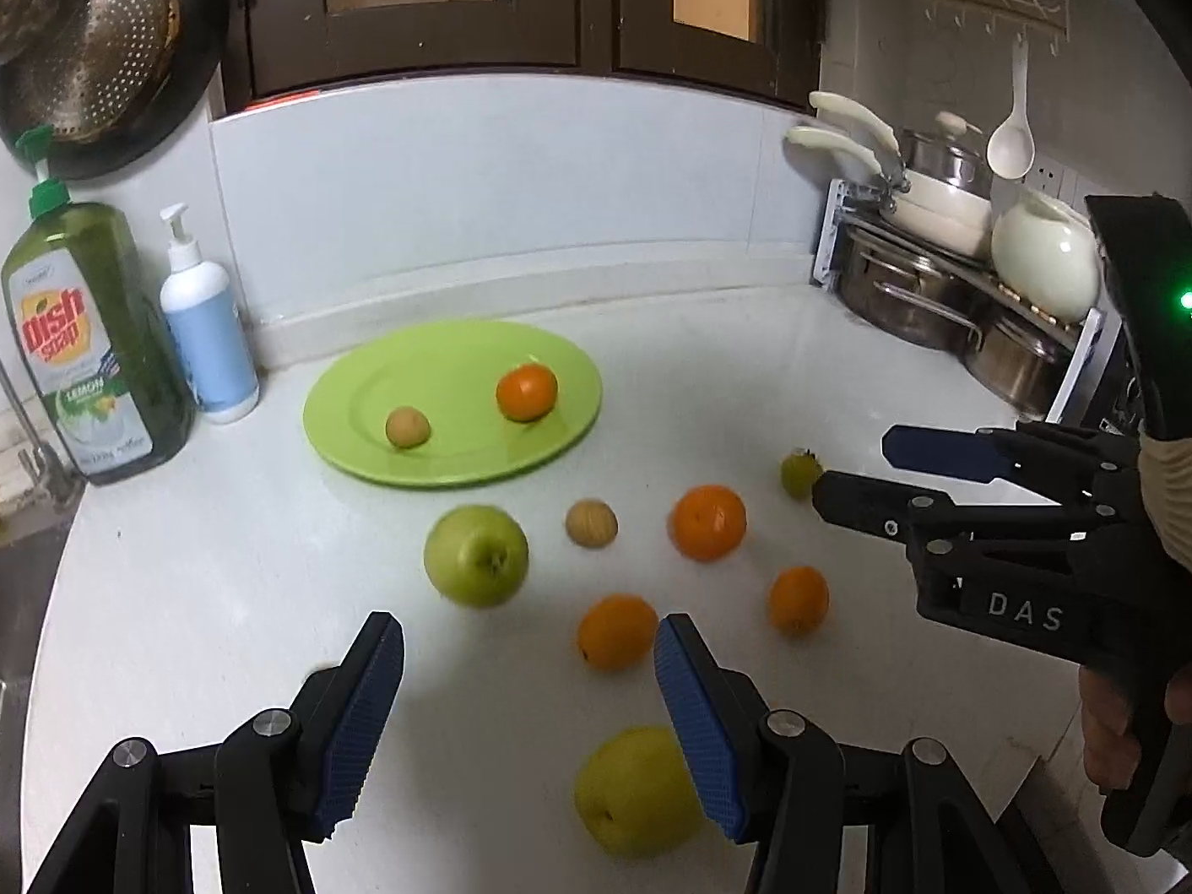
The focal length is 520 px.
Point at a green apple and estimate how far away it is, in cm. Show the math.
Pixel: (475, 555)
Edge pixels: (424, 556), (528, 556)
Apparent size = 528 - 424 = 104 px
Actual size ≈ 4.9 cm
Depth = focal length × actual size / apparent size = 520 × 4.9 / 104 = 24.5 cm
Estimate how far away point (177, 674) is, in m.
0.217
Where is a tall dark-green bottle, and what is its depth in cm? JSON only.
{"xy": [100, 395], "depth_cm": 28.3}
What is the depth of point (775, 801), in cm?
6.0
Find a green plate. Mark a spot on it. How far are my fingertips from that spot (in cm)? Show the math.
Where the fingertips would meet: at (526, 625), depth ≈ 13.1 cm
Green plate: at (442, 368), depth ≈ 42.4 cm
Forward = object depth - fingertip depth = 42.4 - 13.1 = 29.3 cm
Right of the fingertips ≈ -7.1 cm
Down from the fingertips ≈ -13.7 cm
Total distance = √(forward² + right² + down²) = √(29.3² + (-7.1)² + (-13.7)²) = 33.1 cm
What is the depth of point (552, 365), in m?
0.406
